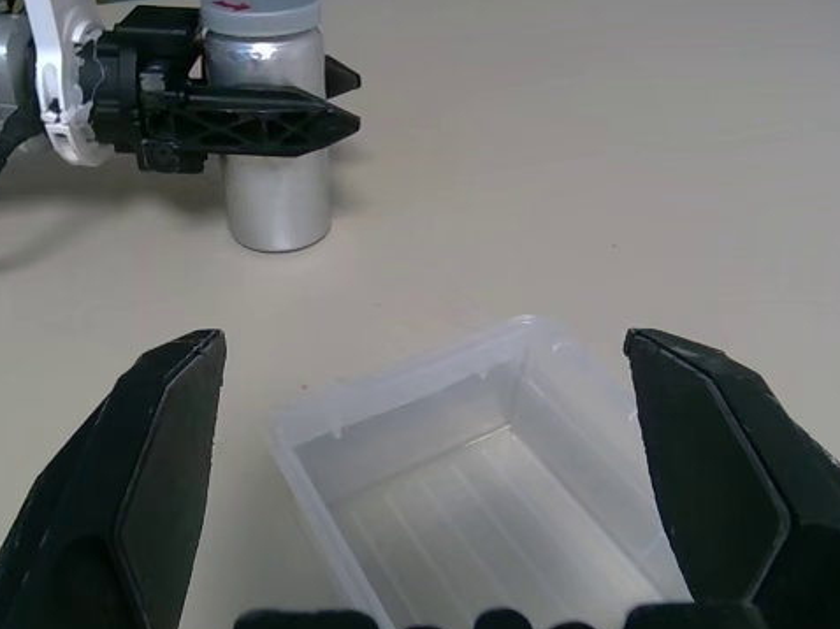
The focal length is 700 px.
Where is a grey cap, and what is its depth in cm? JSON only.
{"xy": [266, 7], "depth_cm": 28.8}
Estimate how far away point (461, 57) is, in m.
0.558
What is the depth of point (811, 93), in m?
0.493
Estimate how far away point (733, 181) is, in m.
0.400
